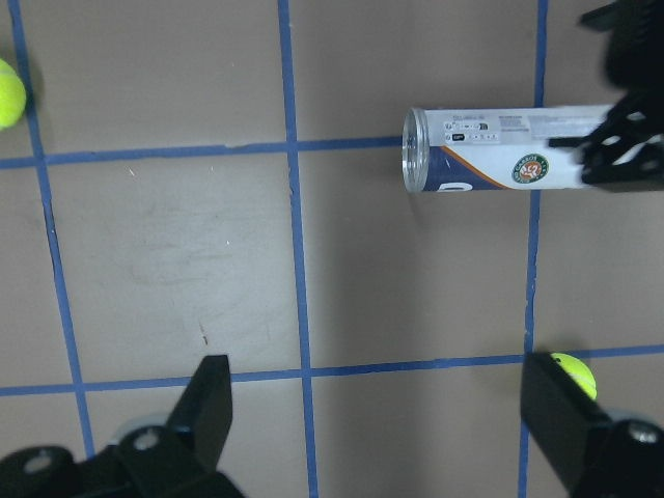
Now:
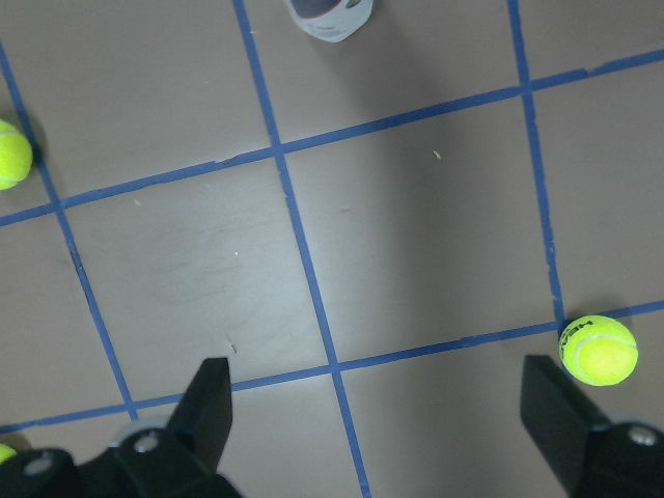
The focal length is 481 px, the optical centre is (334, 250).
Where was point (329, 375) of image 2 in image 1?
[299, 379]
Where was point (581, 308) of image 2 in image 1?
[548, 345]
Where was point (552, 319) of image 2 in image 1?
[521, 351]
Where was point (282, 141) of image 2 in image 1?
[299, 138]
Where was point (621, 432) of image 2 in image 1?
on the gripper
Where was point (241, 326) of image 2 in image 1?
[218, 318]
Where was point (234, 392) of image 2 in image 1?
hidden
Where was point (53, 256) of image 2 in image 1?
[24, 213]
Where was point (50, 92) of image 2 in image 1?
[57, 39]
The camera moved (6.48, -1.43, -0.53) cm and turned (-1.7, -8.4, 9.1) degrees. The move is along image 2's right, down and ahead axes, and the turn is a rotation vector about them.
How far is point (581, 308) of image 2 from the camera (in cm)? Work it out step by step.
Same point in image 1: (548, 345)
Lens distortion: small
Without the rotation = (548, 345) rotated by (1.7, 8.4, -9.1) degrees = (650, 294)
Shift in x = 650 - 581 = 69 px
Pixels from centre = 650 - 334 = 316 px
Depth = (focal length · move right - pixels from centre · move ahead) / shift = (481 · 6.48 - 316 · (-0.53)) / 69 = (3116.88 - (-167.48)) / 69 = 3284.36 / 69 = 47.6 cm
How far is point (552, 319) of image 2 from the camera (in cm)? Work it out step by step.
Same point in image 1: (521, 351)
Lens distortion: small
Without the rotation = (521, 351) rotated by (1.7, 8.4, -9.1) degrees = (620, 304)
Shift in x = 620 - 552 = 68 px
Pixels from centre = 620 - 334 = 286 px
Depth = (focal length · move right - pixels from centre · move ahead) / shift = (481 · 6.48 - 286 · (-0.53)) / 68 = (3116.88 - (-151.58)) / 68 = 3268.46 / 68 = 48.1 cm
